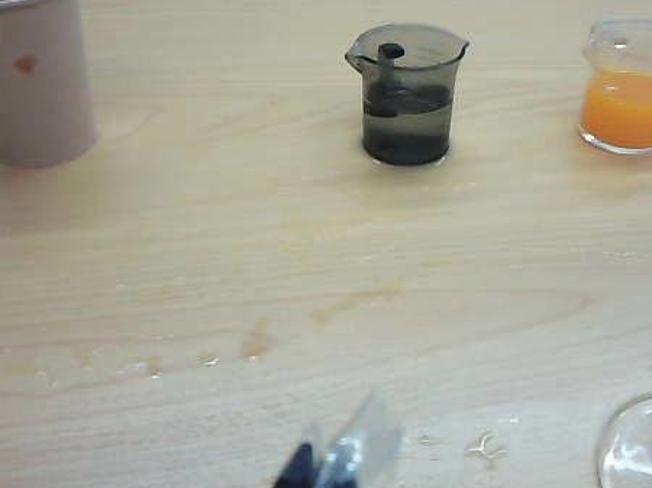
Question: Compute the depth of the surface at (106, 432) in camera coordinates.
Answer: 23.6 cm

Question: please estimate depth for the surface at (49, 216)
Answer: 32.9 cm

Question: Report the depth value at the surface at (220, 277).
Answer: 29.3 cm

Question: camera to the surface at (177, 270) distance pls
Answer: 29.7 cm

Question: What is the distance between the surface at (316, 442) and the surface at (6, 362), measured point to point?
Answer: 12.2 cm

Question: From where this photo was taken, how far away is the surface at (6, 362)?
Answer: 26.1 cm

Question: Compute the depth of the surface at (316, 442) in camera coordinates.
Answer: 22.9 cm

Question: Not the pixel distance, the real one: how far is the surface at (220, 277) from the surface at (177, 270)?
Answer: 2.0 cm

